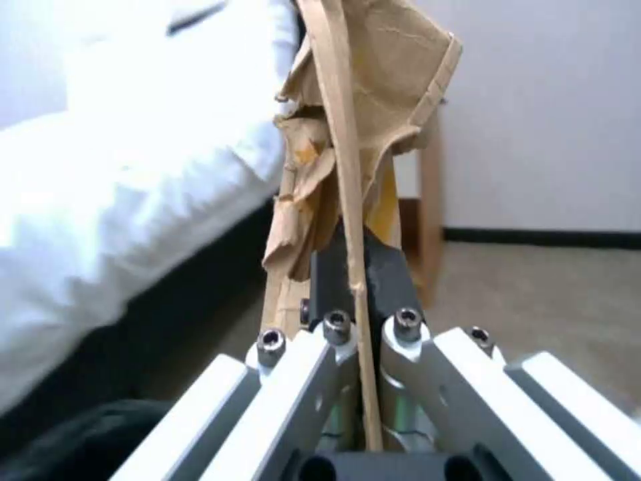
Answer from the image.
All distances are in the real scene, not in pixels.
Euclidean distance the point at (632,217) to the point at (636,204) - 0.034 m
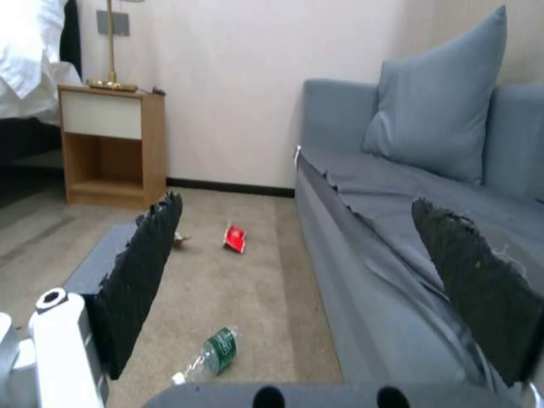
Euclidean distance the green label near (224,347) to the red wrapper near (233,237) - 0.562 m
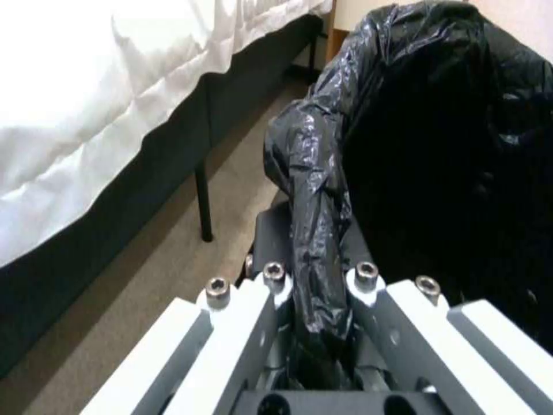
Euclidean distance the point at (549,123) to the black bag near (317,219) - 0.165 m
